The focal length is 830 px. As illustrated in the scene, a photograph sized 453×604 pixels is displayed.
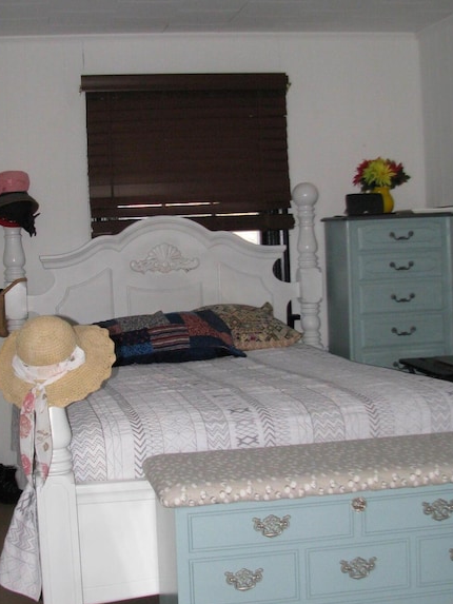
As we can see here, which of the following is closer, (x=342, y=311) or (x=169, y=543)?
(x=169, y=543)

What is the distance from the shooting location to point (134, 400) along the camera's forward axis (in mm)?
2907

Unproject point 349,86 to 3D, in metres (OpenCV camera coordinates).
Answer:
(0.73, -1.28, 4.91)

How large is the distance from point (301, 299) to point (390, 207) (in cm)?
71

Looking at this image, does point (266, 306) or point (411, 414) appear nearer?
point (411, 414)

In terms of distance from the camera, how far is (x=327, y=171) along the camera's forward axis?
4.90m

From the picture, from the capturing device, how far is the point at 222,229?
4754 millimetres

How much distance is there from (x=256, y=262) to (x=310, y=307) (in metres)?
0.39

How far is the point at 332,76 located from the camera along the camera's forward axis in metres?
4.88

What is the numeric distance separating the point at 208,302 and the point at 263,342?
50cm

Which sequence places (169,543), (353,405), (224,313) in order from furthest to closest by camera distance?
1. (224,313)
2. (353,405)
3. (169,543)

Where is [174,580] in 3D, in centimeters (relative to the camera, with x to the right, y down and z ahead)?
(-14, 76, 228)

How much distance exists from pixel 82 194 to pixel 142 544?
2.53 m

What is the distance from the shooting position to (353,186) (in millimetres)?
4921

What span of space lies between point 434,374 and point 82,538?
2.25 m

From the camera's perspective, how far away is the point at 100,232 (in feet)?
15.0

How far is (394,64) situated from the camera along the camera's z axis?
16.2 ft

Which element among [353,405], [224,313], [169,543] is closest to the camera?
[169,543]

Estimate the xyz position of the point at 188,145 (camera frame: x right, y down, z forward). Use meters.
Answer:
(-0.22, -0.89, 4.68)

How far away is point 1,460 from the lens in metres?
4.59

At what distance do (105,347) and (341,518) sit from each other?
86cm

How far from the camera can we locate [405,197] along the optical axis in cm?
503

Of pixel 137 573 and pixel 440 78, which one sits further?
pixel 440 78
